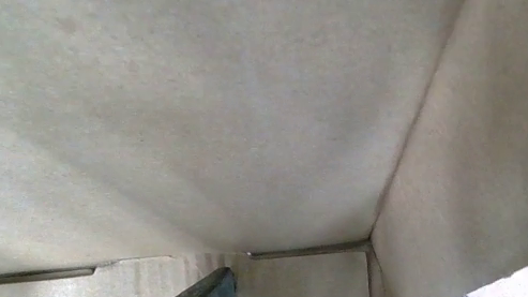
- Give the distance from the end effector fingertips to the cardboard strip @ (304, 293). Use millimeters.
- 9 mm
